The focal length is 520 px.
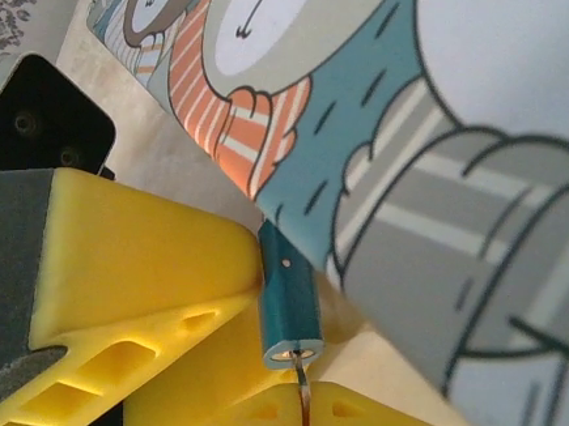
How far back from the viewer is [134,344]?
9.3 centimetres

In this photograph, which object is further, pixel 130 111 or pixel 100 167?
pixel 130 111

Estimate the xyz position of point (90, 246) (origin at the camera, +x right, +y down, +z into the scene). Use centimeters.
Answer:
(-3.2, 0.5, 8.5)

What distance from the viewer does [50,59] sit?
65.6 centimetres

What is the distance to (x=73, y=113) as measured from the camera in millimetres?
174

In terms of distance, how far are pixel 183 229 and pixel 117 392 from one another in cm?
3.1

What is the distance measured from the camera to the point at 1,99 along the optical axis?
0.513 ft

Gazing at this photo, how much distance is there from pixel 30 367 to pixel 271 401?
0.121 ft

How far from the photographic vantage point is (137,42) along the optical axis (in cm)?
10.2

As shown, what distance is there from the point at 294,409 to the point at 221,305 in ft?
0.074

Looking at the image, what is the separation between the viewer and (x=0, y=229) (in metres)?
0.091

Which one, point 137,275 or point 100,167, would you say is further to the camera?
point 100,167

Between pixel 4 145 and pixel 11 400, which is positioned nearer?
pixel 11 400

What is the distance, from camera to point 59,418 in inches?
3.51

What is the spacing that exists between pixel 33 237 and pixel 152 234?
0.063 feet

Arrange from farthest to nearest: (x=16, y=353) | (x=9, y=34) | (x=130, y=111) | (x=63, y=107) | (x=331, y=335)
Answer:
(x=9, y=34), (x=130, y=111), (x=63, y=107), (x=331, y=335), (x=16, y=353)

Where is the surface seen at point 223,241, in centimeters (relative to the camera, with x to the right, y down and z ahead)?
(-1.2, 0.5, 9.8)

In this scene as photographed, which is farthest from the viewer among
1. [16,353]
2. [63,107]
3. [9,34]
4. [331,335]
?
[9,34]

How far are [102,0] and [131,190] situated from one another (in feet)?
0.226

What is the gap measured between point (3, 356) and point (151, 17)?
6.7 cm

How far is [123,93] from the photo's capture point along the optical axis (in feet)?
1.160

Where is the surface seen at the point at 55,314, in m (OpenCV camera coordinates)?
(-0.034, 0.015, 0.077)

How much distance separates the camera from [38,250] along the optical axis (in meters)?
0.084
